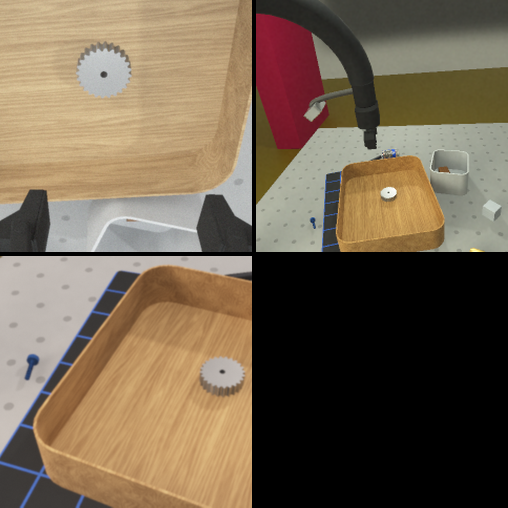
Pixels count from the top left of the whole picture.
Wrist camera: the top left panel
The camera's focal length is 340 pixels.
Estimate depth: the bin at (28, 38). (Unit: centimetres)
29.4 centimetres.
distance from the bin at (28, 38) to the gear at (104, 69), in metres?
0.071 metres.
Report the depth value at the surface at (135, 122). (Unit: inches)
13.9 inches.
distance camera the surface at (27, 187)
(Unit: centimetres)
35.0 centimetres.
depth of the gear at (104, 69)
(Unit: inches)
11.8 inches.
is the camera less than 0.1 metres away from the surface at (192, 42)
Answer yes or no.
No.
